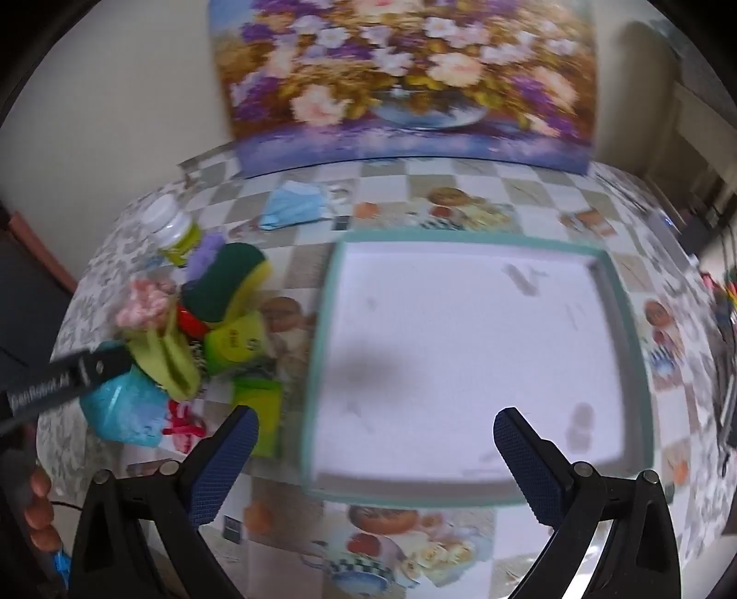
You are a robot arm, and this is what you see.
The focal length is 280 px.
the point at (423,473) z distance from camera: 18.7 cm
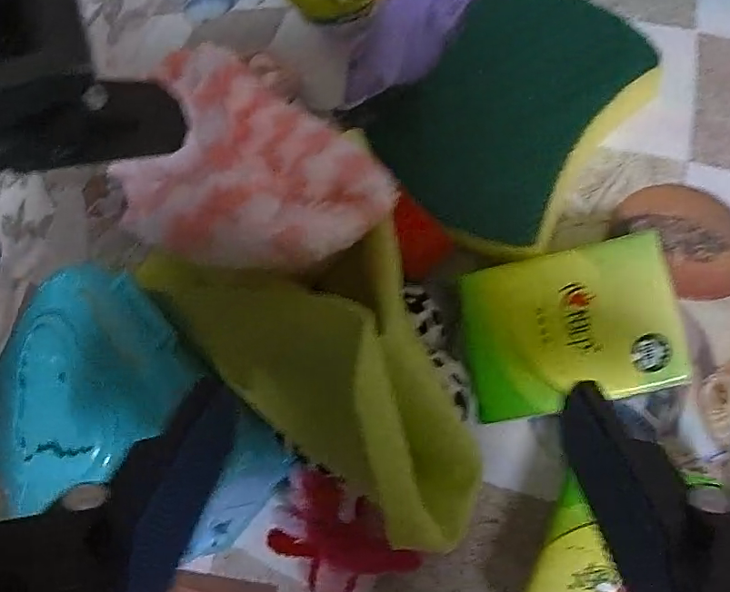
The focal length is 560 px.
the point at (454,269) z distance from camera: 18.1 cm
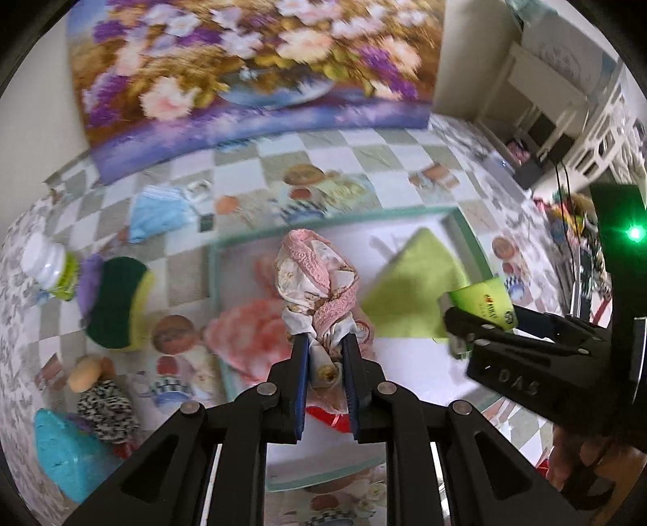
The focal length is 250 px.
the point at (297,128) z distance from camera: 33.2 cm
